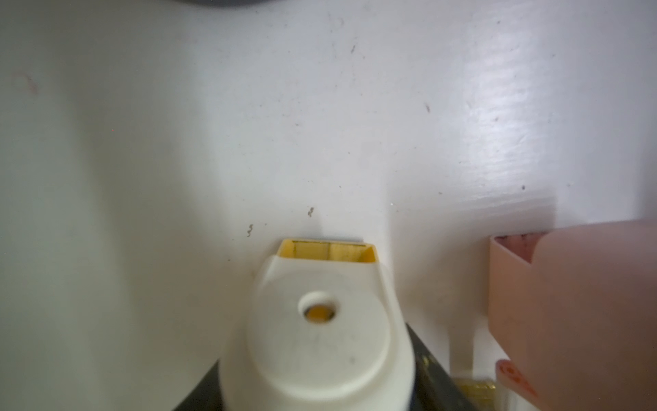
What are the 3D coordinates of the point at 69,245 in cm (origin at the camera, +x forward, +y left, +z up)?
(14.0, 15.8, -2.3)

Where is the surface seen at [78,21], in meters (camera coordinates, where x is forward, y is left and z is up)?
(0.112, 0.122, 0.084)

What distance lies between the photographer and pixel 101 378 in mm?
160

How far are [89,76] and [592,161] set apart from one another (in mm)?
248

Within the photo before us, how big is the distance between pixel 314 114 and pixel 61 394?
10.21 inches

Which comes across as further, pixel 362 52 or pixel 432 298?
pixel 432 298

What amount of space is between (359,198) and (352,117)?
0.121ft

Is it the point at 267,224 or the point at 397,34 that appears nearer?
the point at 397,34

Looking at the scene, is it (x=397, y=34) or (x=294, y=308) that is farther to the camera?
(x=397, y=34)

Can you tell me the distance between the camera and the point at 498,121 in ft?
0.343

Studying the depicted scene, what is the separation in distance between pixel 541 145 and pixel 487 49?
4.8 centimetres

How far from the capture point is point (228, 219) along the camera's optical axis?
0.127 metres

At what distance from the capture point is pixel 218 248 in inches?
5.18

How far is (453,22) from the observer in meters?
0.098

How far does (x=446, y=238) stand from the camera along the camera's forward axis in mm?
118

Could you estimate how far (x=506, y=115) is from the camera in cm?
10.4

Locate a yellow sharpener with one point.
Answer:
(319, 338)

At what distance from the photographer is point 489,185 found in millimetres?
111
